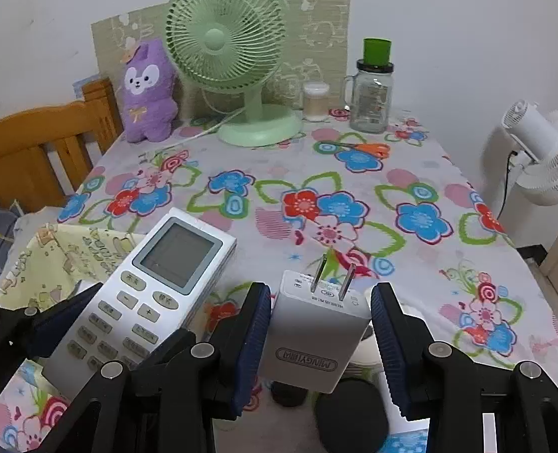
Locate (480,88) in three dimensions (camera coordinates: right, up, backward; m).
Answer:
(0.509, 0.358, -0.614)

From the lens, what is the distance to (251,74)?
44.5 cm

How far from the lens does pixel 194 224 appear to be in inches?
6.58

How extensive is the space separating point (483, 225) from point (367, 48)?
367mm

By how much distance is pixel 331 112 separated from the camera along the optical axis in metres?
0.657

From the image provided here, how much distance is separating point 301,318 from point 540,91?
0.969 m

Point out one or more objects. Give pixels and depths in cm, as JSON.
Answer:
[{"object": "white fan", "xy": [554, 156], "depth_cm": 50.9}, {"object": "white plug adapter", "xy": [316, 331], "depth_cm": 11.6}, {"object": "table", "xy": [423, 171], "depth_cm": 46.7}, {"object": "purple plush toy", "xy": [148, 96], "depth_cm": 55.4}, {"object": "green lid", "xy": [377, 52], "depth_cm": 47.1}, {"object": "green fan", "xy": [233, 56], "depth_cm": 41.2}]

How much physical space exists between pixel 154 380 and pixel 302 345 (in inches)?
2.48

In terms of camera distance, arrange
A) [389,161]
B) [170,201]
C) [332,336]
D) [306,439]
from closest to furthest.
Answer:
[332,336] < [306,439] < [170,201] < [389,161]

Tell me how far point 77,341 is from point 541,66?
103.2 cm

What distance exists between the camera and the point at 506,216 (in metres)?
0.920

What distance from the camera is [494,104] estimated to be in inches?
25.24

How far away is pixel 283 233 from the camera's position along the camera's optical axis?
38.1 cm

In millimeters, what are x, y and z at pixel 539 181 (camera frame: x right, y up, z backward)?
(625, 105, -545)

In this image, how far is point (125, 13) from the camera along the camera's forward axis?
1.659ft

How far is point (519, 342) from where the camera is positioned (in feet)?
0.764

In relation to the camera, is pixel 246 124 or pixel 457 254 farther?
pixel 246 124

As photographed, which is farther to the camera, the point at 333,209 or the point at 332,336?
the point at 333,209
